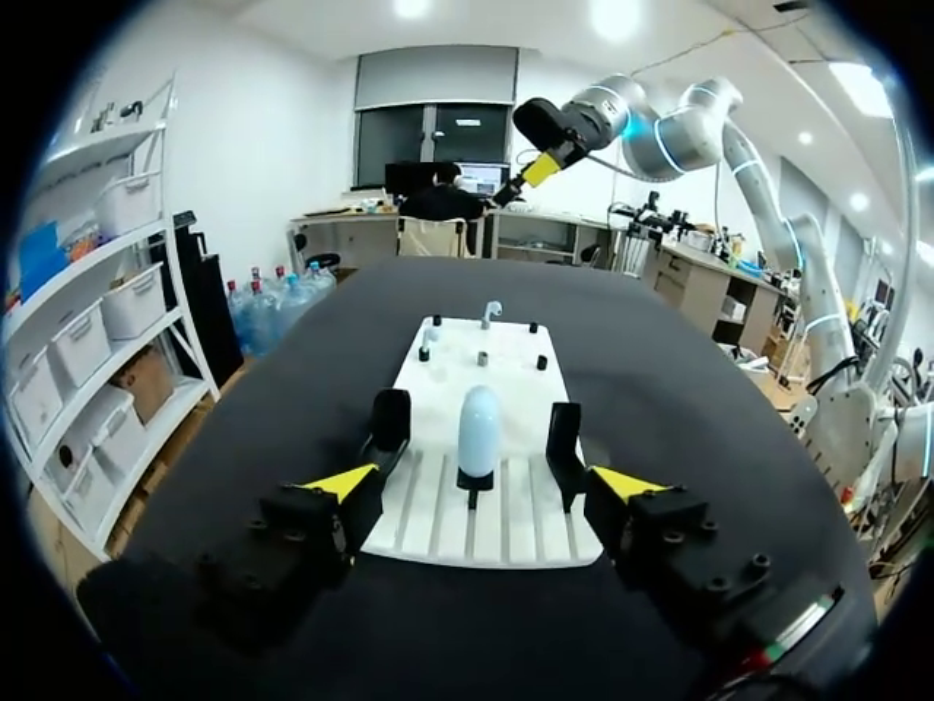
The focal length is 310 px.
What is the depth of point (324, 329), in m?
0.373
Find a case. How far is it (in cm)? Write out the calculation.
Position in the image: (479, 433)
Endpoints: (476, 478), (482, 386)
Apparent span = sqrt((482 - 476)**2 + (478 - 386)**2) = 92 px
Actual span ~ 5.4 cm
Depth = focal length * actual span / apparent span = 310 * 5.4 / 92 = 18.2 cm
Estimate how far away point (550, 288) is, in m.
0.556
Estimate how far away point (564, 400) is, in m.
0.270
